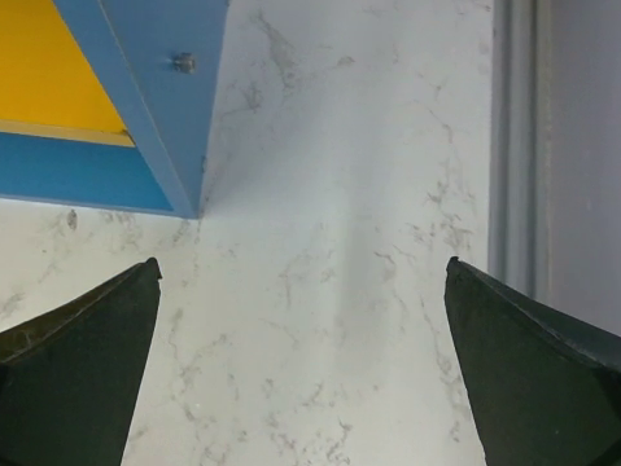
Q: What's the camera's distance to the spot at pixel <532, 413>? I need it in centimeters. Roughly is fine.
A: Approximately 10 centimeters
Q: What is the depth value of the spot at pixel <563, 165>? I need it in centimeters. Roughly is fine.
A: Approximately 39 centimeters
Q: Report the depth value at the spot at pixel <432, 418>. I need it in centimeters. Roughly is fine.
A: Approximately 32 centimeters
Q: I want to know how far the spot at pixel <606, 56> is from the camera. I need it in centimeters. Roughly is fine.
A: Approximately 36 centimeters
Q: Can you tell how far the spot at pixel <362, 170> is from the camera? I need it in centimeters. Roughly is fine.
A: Approximately 35 centimeters
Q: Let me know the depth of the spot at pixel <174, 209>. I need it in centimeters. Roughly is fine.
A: Approximately 31 centimeters
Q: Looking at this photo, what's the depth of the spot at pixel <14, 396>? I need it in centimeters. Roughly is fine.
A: Approximately 8 centimeters
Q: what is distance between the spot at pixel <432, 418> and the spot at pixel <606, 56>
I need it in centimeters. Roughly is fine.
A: Approximately 28 centimeters
